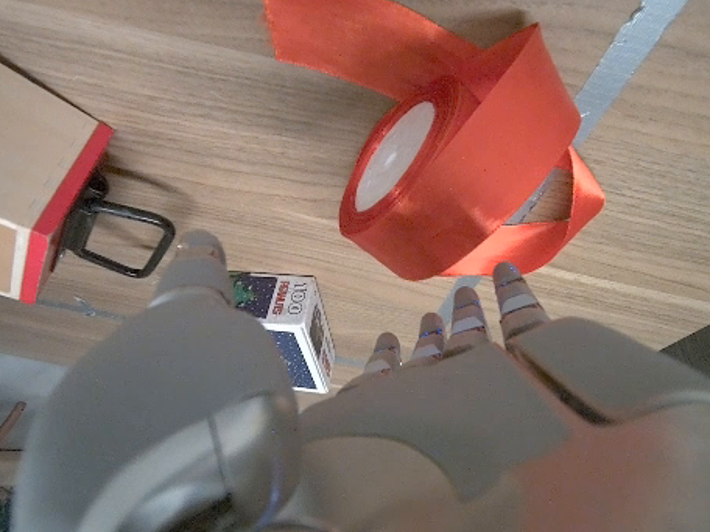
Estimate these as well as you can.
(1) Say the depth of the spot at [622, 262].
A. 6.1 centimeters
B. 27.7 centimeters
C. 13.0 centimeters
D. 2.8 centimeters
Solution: B. 27.7 centimeters
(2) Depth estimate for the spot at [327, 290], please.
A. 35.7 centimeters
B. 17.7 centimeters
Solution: A. 35.7 centimeters
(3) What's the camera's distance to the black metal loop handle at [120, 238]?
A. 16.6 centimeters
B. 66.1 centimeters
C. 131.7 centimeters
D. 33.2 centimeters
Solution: D. 33.2 centimeters
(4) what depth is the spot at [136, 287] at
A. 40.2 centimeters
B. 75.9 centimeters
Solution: A. 40.2 centimeters
